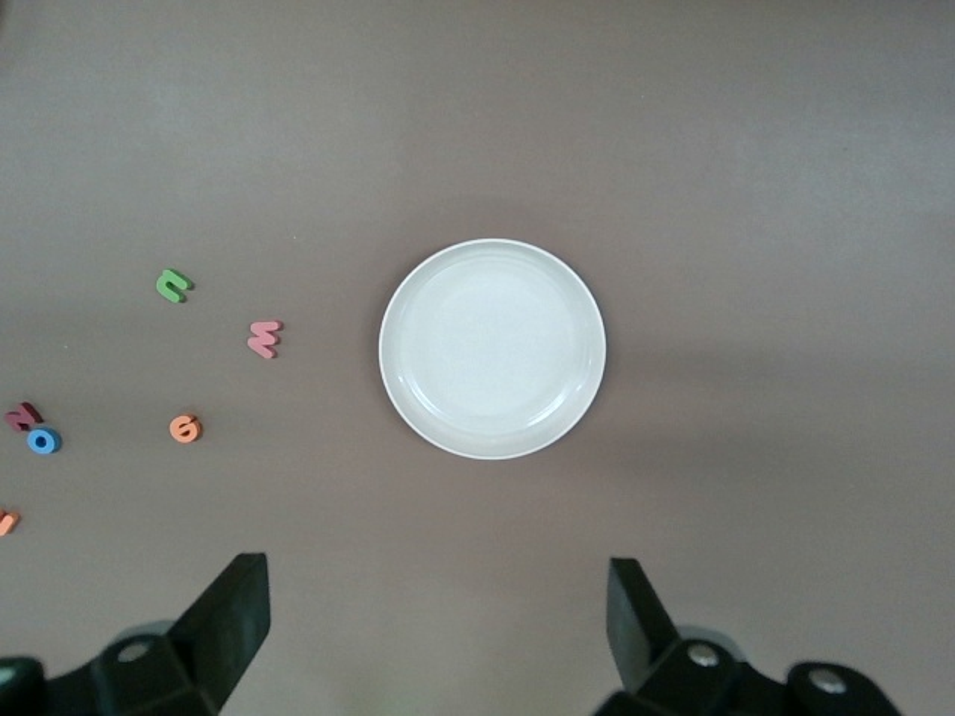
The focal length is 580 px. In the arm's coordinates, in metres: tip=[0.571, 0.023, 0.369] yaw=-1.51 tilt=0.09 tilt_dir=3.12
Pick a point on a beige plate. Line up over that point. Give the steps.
Beige plate: pixel (494, 346)
Going straight down, the gripper lands at: (468, 342)
Offset right in the picture: about 0.024 m
Offset up in the picture: about -0.004 m
Picture right, in the arm's axes = (cos(yaw), sin(yaw)) = (cos(-1.51), sin(-1.51)) = (0.061, -0.998)
Picture up, in the arm's axes = (-sin(yaw), cos(yaw)) = (0.998, 0.061)
Move = offset right * picture right + offset up * picture up = 0.024 * (0.061, -0.998) + (-0.004) * (0.998, 0.061) = (-0.003, -0.024) m
Goal = tip + move = (0.571, 0.023) + (-0.003, -0.024) = (0.568, -0.001) m
Length of the move = sqrt((-0.003)^2 + (-0.024)^2) = 0.024 m
Lined up to begin with (within 0.02 m)? 0.024 >= 0.02, so no
